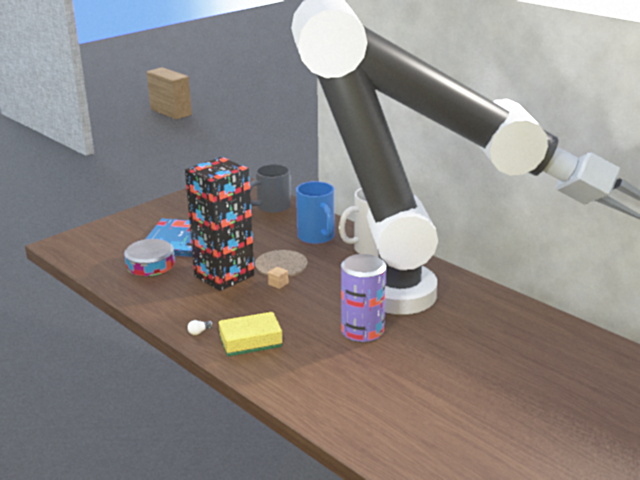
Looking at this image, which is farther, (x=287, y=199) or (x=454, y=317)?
(x=287, y=199)

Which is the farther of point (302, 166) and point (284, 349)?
point (302, 166)

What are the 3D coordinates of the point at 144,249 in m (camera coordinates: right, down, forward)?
(-0.308, 0.017, 1.516)

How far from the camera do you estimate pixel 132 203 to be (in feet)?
12.12

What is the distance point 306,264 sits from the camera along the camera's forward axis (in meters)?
1.52

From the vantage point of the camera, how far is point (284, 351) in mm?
1296

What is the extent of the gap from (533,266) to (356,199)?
44.6cm

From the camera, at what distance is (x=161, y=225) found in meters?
1.65

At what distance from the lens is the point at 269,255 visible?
1.56 metres

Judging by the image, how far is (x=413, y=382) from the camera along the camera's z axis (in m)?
1.23

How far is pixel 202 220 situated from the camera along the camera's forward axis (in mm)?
1418

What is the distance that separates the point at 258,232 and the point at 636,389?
0.75 m

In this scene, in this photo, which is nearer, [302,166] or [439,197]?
[439,197]

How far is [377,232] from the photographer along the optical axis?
1339 millimetres

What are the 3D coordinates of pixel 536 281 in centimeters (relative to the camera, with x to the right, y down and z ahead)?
(44.0, 8.4, 175.6)

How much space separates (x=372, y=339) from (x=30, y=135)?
357.2cm

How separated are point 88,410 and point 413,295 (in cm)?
141.2
